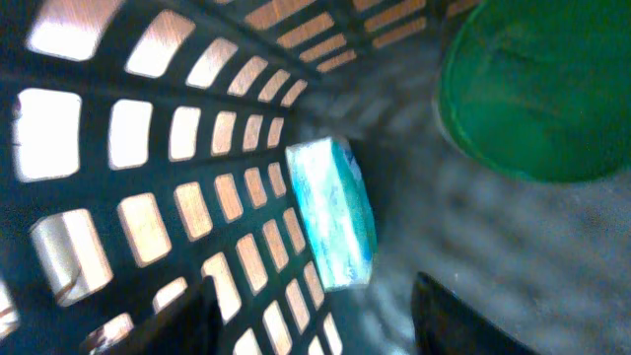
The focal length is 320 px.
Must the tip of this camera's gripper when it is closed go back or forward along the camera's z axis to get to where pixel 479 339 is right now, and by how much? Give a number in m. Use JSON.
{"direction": "back", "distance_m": 0.034}

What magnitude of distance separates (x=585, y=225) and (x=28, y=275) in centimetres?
23.1

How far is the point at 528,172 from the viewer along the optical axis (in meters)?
0.098

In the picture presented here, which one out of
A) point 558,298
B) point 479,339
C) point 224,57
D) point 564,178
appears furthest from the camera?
point 558,298

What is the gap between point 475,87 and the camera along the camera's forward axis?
0.325 feet

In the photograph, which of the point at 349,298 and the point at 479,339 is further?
the point at 349,298

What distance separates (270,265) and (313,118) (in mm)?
94

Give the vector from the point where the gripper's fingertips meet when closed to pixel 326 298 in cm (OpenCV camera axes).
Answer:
(0.7, 4.2, 10.5)

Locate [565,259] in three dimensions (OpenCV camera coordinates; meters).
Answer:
(0.136, 0.045, 0.173)

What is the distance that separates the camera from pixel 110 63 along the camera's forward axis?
0.286ft

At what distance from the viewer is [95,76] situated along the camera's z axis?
86mm

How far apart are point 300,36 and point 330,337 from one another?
6.57 inches

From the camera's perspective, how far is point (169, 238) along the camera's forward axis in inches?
4.44

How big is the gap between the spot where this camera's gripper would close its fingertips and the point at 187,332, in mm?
36

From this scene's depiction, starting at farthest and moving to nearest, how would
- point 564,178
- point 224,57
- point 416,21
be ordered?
point 416,21, point 224,57, point 564,178

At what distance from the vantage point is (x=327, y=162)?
151 mm

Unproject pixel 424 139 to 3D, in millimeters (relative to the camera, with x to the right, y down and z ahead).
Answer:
(63, -23, 186)

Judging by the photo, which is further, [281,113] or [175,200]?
[281,113]

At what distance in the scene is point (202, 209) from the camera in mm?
130

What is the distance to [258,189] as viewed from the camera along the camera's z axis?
0.554 feet

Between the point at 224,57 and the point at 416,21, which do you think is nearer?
the point at 224,57

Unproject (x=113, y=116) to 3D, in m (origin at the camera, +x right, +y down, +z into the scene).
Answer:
(-0.060, -0.018, 0.095)

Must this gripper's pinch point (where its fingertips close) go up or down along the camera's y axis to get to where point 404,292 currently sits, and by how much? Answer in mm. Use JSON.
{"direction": "down", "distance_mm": 38}

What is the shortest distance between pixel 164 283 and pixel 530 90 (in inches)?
5.15

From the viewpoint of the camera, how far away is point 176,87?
110mm

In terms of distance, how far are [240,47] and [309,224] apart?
0.085 meters

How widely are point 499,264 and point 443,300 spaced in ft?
0.427
